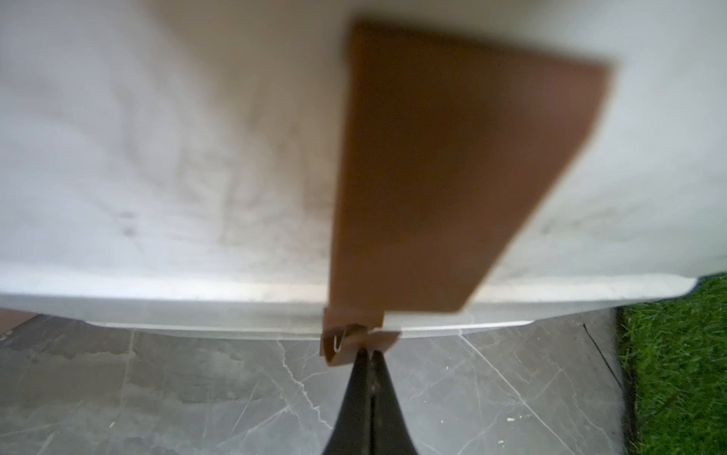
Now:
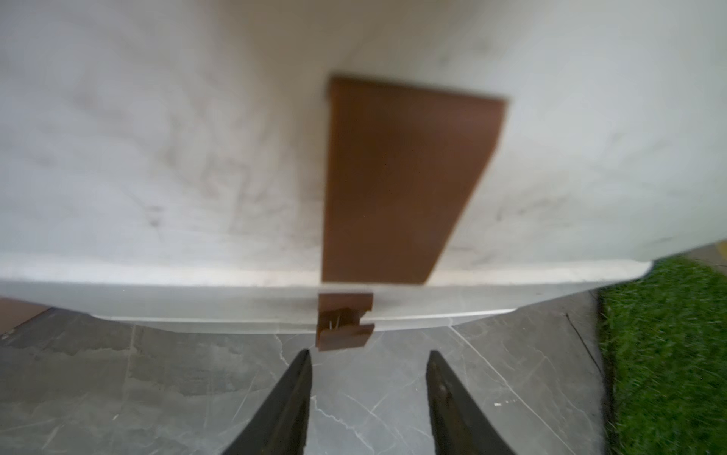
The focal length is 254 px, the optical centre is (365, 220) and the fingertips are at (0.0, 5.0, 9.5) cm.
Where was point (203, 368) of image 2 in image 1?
[203, 374]
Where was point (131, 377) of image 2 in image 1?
[129, 382]
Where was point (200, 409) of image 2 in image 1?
[199, 418]
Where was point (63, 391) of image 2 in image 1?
[60, 395]
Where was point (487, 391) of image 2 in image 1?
[499, 404]
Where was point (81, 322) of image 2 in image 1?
[79, 325]
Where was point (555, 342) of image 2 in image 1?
[571, 354]
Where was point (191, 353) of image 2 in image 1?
[191, 358]
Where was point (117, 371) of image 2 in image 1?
[115, 376]
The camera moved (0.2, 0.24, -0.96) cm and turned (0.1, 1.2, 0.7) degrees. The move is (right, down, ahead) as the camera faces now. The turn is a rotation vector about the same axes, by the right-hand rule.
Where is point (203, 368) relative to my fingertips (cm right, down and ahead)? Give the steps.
In image 1: (203, 374)
Lens distortion: small
Without the rotation = (203, 374) rotated by (-0.1, -1.2, -0.7) degrees = (197, 379)
Shift in y = 379 - 368 = 11 px
Pixels from centre = 379 - 220 = 159 px
Depth = (focal length * move down - pixels from centre * move ahead) / shift = (254 * 0.24 - 159 * (-0.96)) / 11 = (60.96 - (-152.64)) / 11 = 213.6 / 11 = 19.4 cm
Right of the camera ~ -12.4 cm
Down from the camera ~ 10.5 cm
From the fingertips = (right, down, depth) - fingertips = (-12.4, 10.5, 19.4) - (0.0, 5.0, 9.5) = (-12.4, 5.5, 9.9) cm
Between the fingers? no
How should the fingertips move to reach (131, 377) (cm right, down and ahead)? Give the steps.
In image 1: (129, 382)
Lens distortion: small
Without the rotation = (129, 382) rotated by (-0.1, -1.2, -0.7) degrees = (121, 389)
Shift in y = 389 - 377 = 12 px
Pixels from centre = 389 - 220 = 169 px
Depth = (focal length * move down - pixels from centre * move ahead) / shift = (254 * 0.24 - 169 * (-0.96)) / 12 = (60.96 - (-162.24)) / 12 = 223.2 / 12 = 18.6 cm
Right of the camera ~ -17.2 cm
Down from the camera ~ 10.8 cm
From the fingertips = (right, down, depth) - fingertips = (-17.2, 10.8, 18.6) - (0.0, 5.0, 9.5) = (-17.2, 5.8, 9.1) cm
Between the fingers? no
